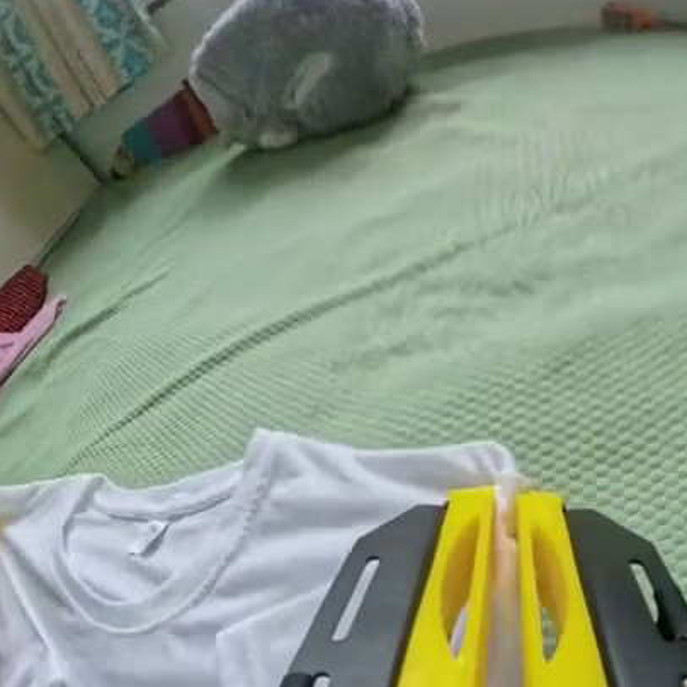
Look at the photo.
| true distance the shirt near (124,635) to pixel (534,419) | 316 millimetres |
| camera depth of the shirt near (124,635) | 292 millimetres |
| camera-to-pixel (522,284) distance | 355 millimetres |
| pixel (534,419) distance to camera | 245 millimetres |
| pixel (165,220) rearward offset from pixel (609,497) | 835 millimetres |
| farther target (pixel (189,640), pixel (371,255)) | pixel (371,255) |
